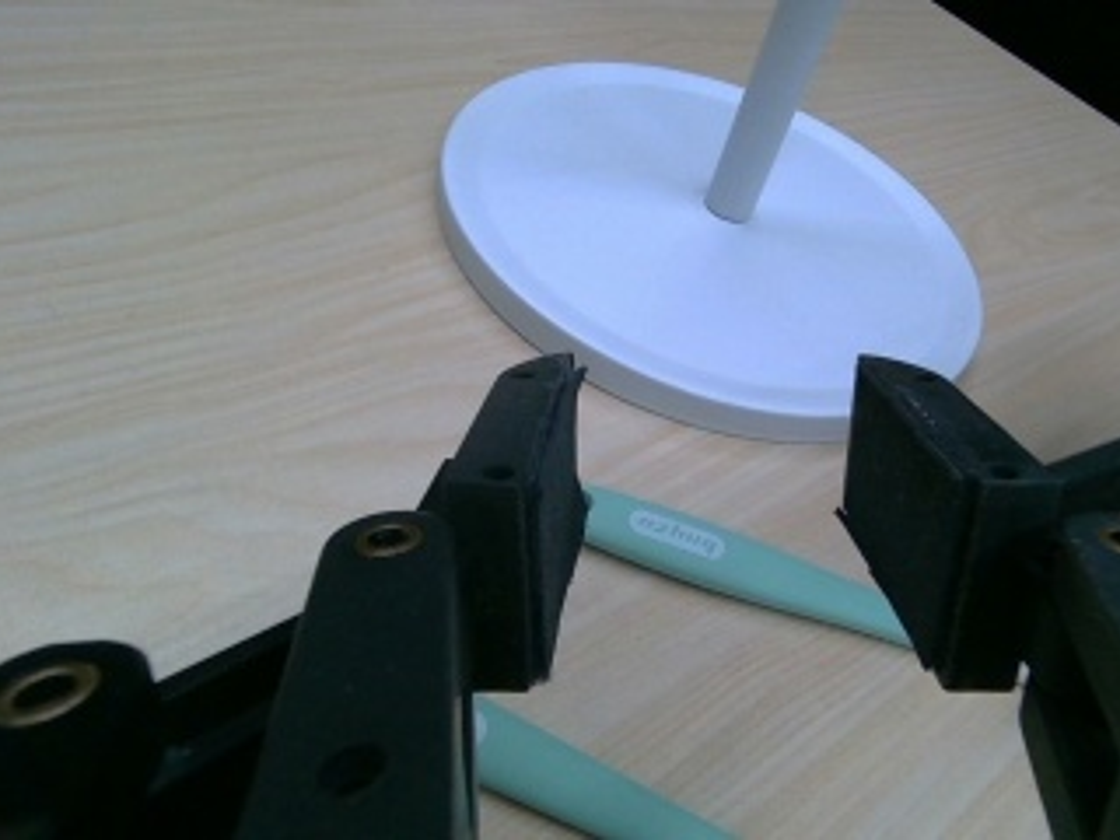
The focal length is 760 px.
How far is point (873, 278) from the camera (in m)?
0.28
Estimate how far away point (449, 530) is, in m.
0.08
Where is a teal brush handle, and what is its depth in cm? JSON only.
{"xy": [652, 533], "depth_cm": 18.3}
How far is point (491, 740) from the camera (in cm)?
14.4
